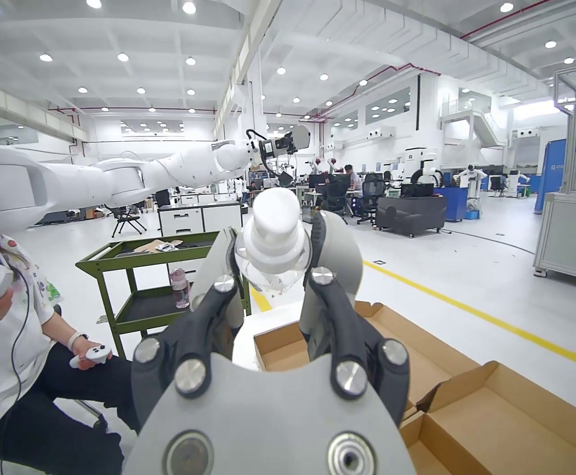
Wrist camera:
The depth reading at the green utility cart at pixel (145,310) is 111.6 centimetres.
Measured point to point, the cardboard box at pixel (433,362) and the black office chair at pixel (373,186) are 391.1 centimetres apart.
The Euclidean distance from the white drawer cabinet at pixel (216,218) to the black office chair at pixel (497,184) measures 623.6 centimetres.
